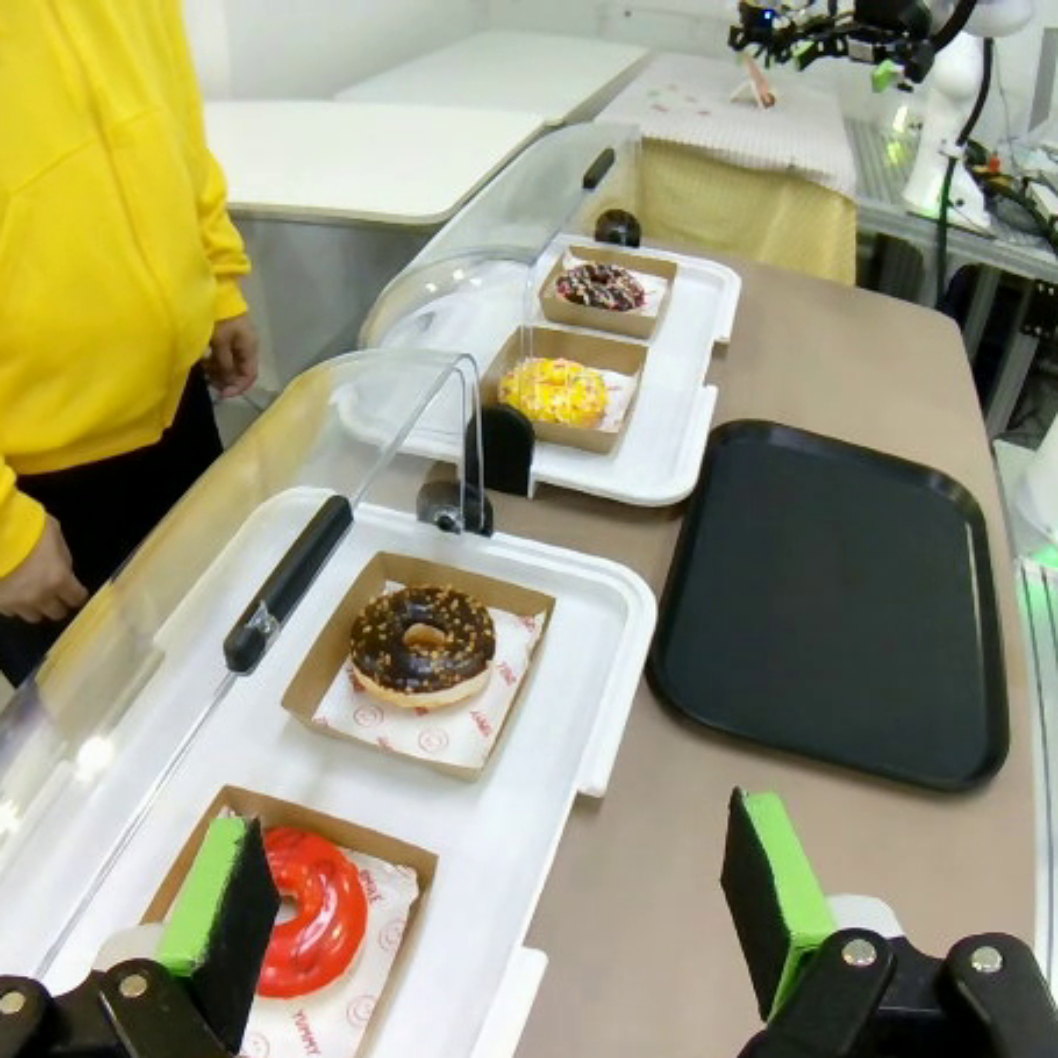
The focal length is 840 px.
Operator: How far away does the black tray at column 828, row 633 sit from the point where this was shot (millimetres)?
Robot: Approximately 559 millimetres.
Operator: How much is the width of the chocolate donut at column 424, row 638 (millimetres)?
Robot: About 89 millimetres.
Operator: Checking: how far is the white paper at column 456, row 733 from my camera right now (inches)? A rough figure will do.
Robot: 20 inches from the camera.
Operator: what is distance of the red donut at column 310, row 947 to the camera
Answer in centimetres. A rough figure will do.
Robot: 38 centimetres from the camera.
